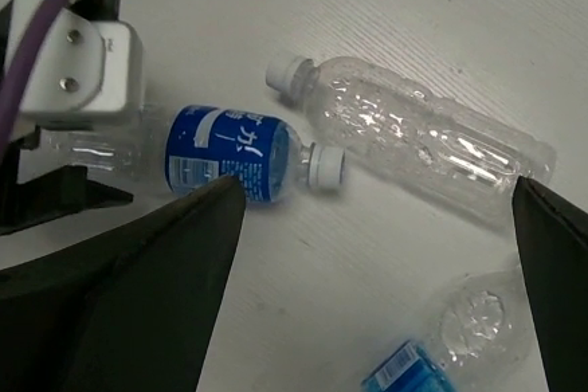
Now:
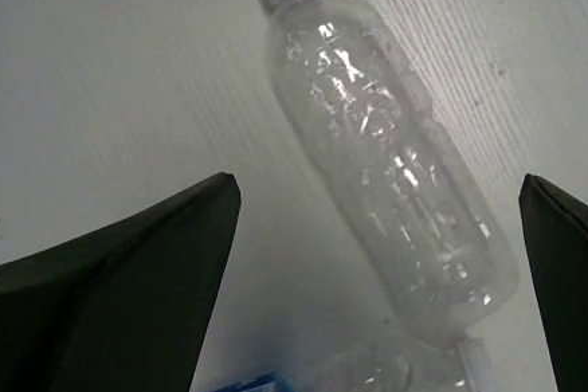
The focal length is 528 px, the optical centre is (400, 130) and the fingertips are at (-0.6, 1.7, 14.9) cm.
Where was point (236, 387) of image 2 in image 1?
[388, 358]
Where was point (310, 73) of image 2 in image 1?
[343, 120]
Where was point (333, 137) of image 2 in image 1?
[382, 150]
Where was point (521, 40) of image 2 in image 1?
[462, 44]
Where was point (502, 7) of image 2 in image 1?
[439, 29]
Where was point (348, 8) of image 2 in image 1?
[343, 72]
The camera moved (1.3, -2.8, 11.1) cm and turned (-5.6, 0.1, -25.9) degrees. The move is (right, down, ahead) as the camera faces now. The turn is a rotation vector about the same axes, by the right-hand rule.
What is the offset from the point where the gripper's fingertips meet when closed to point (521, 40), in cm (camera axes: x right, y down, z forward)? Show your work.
Match in image 1: (462, 44)
Lens distortion: small, but the point shifts too little to triangulate reliably
Depth ≈ 30.4 cm
Right of the camera = (x - centre x) × depth / focal length = (521 - 400) × 30.4 / 528 = 7.0 cm
Down from the camera = (y - centre y) × depth / focal length = (40 - 130) × 30.4 / 528 = -5.2 cm
Offset = (right, down, depth) - fingertips = (7.0, -5.2, 30.4) - (-0.6, 1.7, 14.9) = (7.6, -6.9, 15.5) cm
Between the fingers? no
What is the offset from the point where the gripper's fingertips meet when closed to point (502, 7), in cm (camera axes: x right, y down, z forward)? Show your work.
Match in image 1: (439, 29)
Lens distortion: small, but the point shifts too little to triangulate reliably
Depth ≈ 30.4 cm
Right of the camera = (x - centre x) × depth / focal length = (502 - 400) × 30.4 / 528 = 5.9 cm
Down from the camera = (y - centre y) × depth / focal length = (7 - 130) × 30.4 / 528 = -7.1 cm
Offset = (right, down, depth) - fingertips = (5.9, -7.1, 30.4) - (-0.6, 1.7, 14.9) = (6.5, -8.8, 15.5) cm
Between the fingers? no
